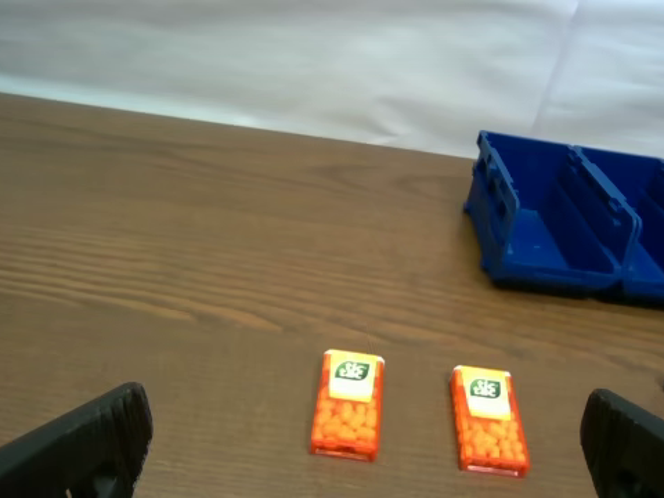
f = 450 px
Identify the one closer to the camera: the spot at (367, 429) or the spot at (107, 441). spot at (107, 441)
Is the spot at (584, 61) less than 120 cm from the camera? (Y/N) Y
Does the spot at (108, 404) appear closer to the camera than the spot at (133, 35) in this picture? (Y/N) Y
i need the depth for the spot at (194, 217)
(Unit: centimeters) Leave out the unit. 41.0
